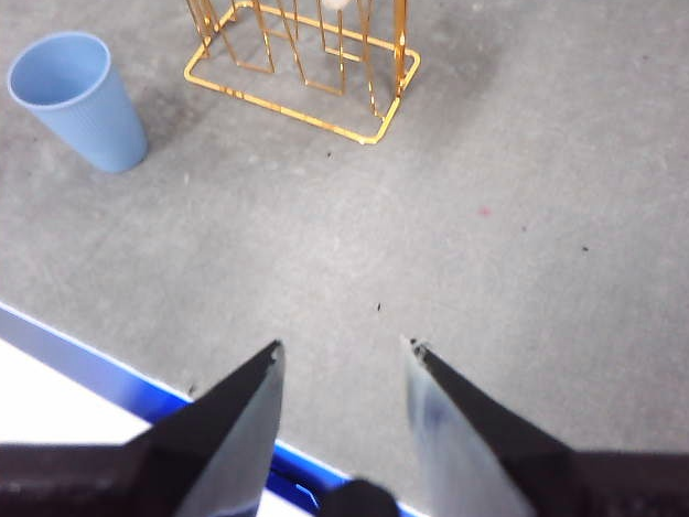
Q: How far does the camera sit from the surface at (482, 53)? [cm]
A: That's 52.6 cm.
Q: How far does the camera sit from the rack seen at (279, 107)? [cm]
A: That's 50.7 cm.
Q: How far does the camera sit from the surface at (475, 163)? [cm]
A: That's 47.0 cm.
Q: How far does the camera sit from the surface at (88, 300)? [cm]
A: That's 43.0 cm.
